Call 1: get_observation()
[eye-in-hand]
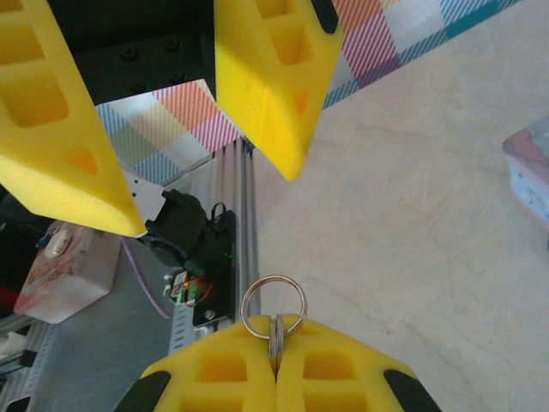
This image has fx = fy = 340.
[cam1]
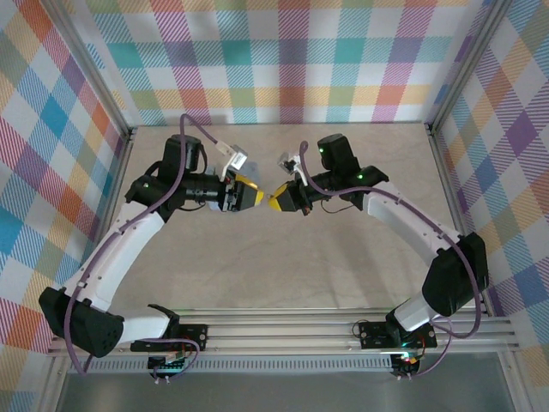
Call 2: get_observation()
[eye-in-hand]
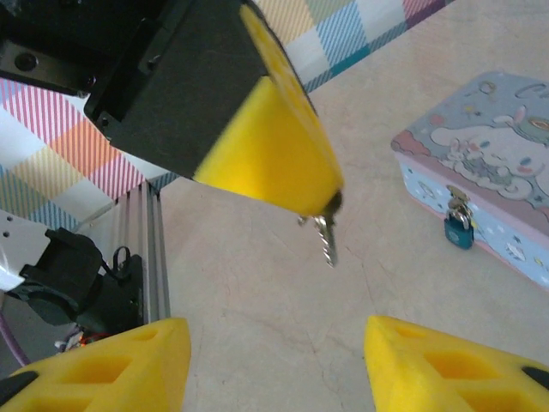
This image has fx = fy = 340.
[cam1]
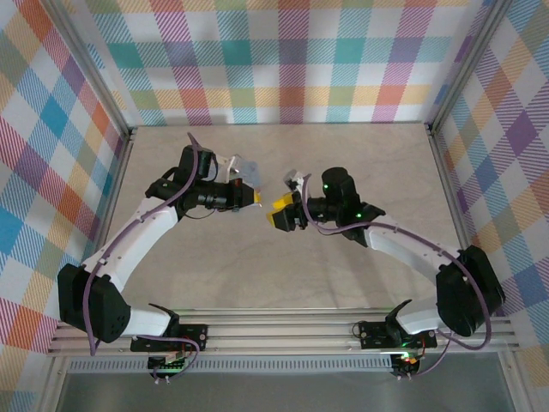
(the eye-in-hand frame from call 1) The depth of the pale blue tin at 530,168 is 28.1 centimeters.
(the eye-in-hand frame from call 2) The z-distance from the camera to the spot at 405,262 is 32.4 centimeters.
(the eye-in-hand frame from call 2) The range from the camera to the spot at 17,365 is 48.8 centimeters.
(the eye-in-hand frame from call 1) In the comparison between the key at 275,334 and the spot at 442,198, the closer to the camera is the key at 275,334.
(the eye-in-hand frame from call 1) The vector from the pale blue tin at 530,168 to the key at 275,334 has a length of 30.5 centimeters.
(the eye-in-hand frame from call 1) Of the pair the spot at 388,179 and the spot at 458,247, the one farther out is the spot at 388,179.
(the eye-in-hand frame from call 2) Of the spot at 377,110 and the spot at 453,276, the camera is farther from the spot at 377,110.
